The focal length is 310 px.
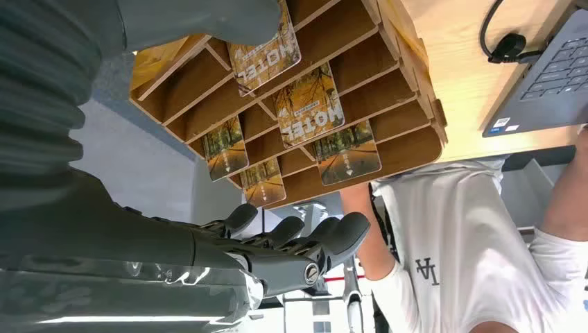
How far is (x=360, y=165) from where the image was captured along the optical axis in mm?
246

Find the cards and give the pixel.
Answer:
[310, 105]

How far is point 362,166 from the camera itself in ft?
0.806
